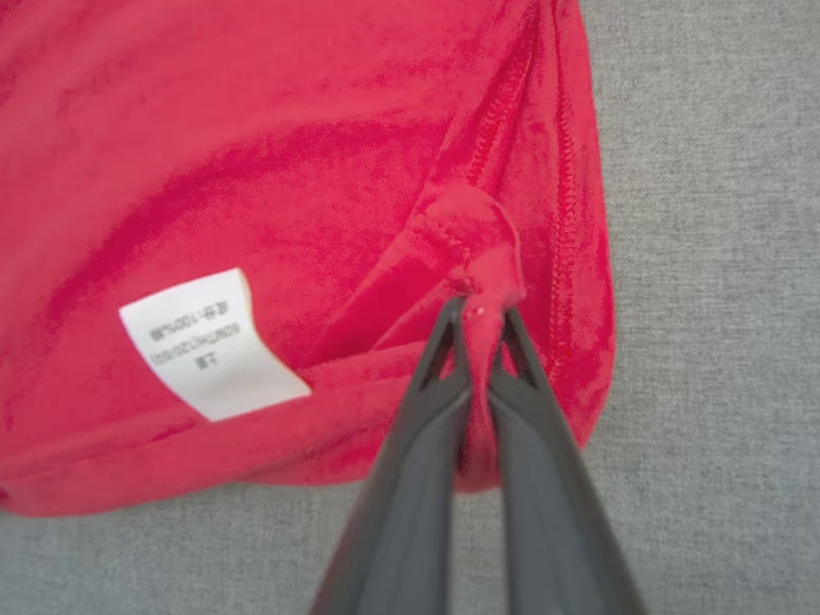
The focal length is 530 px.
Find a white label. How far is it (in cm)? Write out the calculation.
Pixel: (190, 324)
Edges: (162, 381), (253, 328)
Size in pixels = sqrt((253 - 162)**2 + (381 - 328)**2) = 105 px
True size ~ 3.3 cm
Distance = focal length * true size / size in pixels = 530 * 3.3 / 105 = 16.7 cm
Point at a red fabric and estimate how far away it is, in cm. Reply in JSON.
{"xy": [153, 88], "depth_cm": 19.1}
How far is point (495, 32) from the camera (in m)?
0.17
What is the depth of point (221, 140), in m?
0.17
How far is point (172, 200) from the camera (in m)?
0.17
